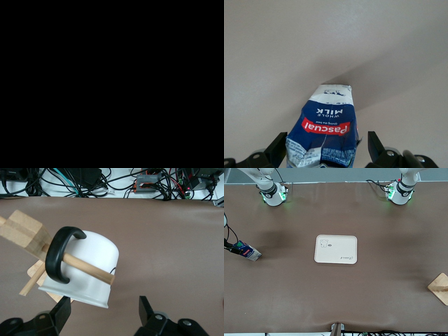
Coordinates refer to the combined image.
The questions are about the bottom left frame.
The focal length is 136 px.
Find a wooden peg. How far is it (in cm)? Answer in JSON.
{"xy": [87, 267], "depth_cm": 12.9}
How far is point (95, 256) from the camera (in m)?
0.165
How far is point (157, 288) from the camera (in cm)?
49.1
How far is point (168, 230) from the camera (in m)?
0.556
